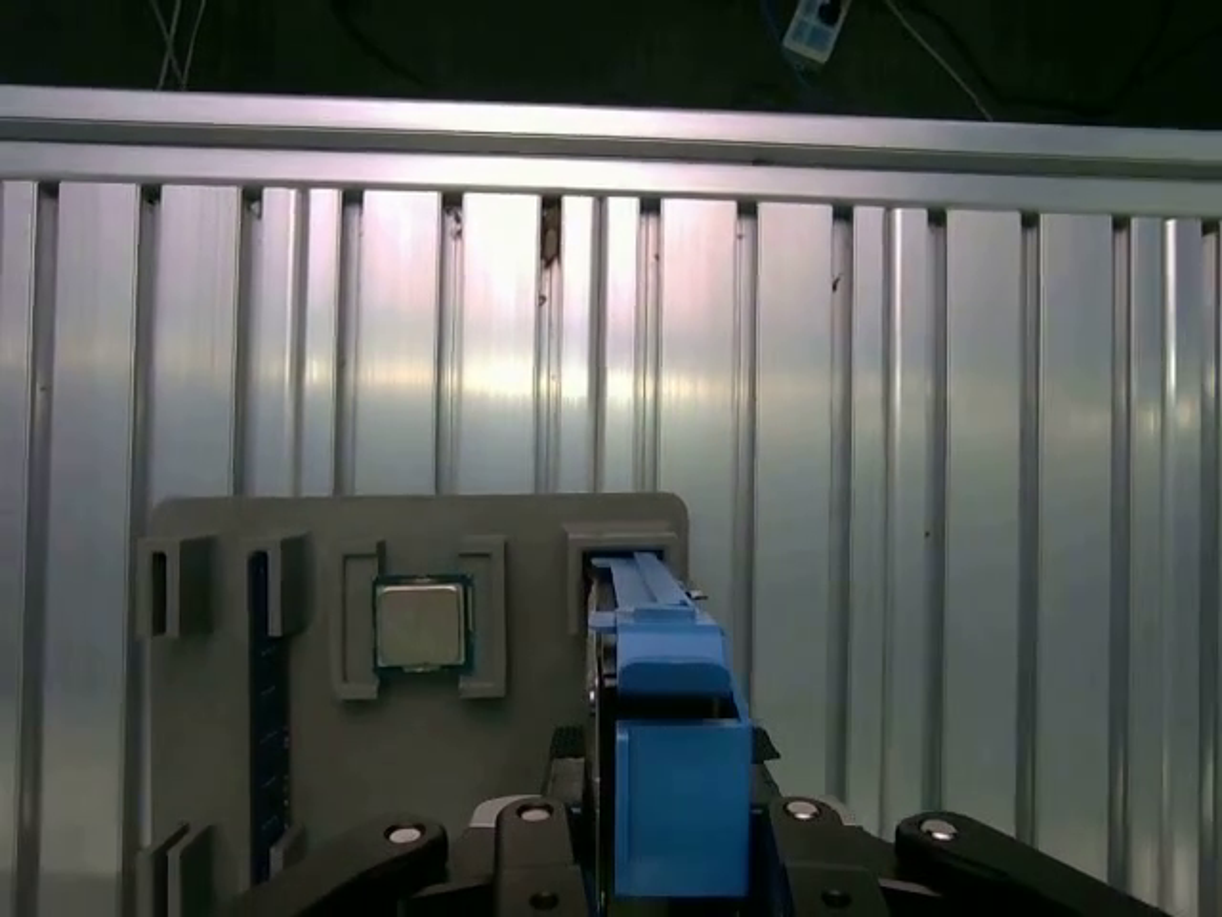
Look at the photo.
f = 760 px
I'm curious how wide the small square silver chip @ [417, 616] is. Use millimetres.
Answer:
33 millimetres.
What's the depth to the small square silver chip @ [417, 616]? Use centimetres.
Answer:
28.0 centimetres.
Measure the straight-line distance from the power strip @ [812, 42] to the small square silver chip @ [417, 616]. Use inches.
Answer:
46.6 inches.
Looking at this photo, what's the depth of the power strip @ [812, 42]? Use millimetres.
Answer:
1149 millimetres.
